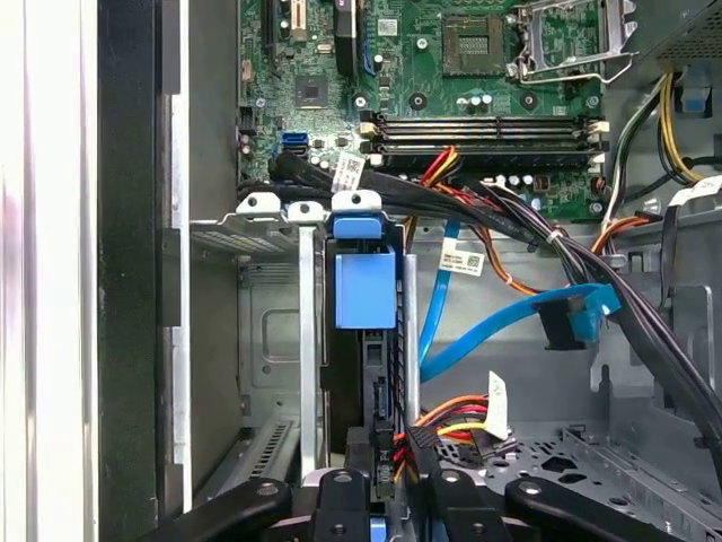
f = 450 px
By my estimate, the green motherboard seen at x=451, y=69 is thirty centimetres from the camera.
The scene depth at the disk seen at x=363, y=289 is sixteen centimetres.
The distance of point x=703, y=400 from the green motherboard seen at x=451, y=69 is about twenty-four centimetres.
The camera is separated from point x=119, y=290 by fourteen centimetres.
Of the pair point x=293, y=211 and point x=441, y=102, the one farther out is point x=441, y=102.
distance from point x=119, y=290 to the disk seen at x=363, y=289 is roughly eight centimetres
